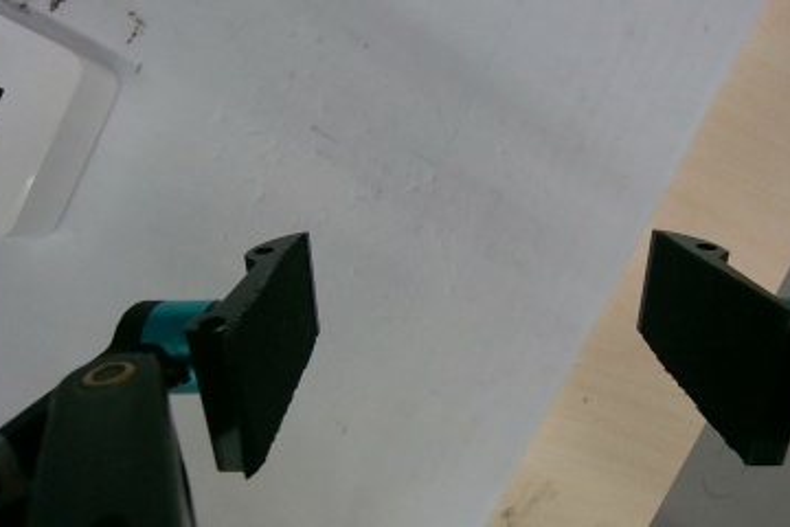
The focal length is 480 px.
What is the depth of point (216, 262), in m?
0.240
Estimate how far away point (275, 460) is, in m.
0.258
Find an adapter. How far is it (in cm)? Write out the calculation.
Position in the image: (40, 91)
Edge pixels: (42, 36), (42, 233)
Apparent size = 233 - 36 = 197 px
True size ~ 8.5 cm
Depth = focal length * true size / apparent size = 480 * 8.5 / 197 = 20.7 cm
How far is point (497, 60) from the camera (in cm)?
24.6
